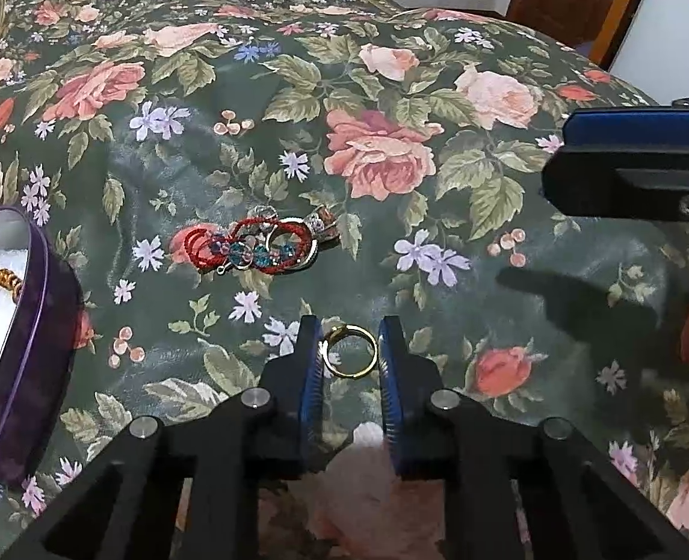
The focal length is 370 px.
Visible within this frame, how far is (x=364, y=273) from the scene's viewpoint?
140mm

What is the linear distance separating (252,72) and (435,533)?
213 millimetres

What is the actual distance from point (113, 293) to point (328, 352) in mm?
88

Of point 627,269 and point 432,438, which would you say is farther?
point 627,269

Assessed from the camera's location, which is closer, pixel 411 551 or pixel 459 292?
pixel 411 551

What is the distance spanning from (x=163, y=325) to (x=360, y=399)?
2.87 inches

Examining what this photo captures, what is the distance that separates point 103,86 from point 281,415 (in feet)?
0.615

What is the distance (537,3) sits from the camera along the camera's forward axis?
1388 millimetres

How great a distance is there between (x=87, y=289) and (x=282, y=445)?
0.110m

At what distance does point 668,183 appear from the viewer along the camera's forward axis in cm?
5.5

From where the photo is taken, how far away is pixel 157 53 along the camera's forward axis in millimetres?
170

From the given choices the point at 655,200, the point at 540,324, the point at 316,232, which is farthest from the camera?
the point at 316,232

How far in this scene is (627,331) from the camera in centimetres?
9.8

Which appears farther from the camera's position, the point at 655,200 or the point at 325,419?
the point at 325,419

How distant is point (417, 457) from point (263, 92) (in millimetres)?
166

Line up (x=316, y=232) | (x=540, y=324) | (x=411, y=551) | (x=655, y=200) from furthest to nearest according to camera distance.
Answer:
(x=316, y=232) > (x=540, y=324) > (x=411, y=551) > (x=655, y=200)

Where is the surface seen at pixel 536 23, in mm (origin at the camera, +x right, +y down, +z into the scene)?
(1067, -1383, 1466)

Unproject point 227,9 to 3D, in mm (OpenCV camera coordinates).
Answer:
(-123, -269, 287)

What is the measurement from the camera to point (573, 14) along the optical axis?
1219 millimetres

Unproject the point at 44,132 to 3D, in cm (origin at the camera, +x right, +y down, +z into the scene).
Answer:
(-15.5, -6.9, 13.1)

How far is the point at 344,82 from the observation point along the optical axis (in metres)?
0.172

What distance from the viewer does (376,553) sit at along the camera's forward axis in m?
0.089

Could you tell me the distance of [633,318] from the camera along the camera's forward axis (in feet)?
0.322
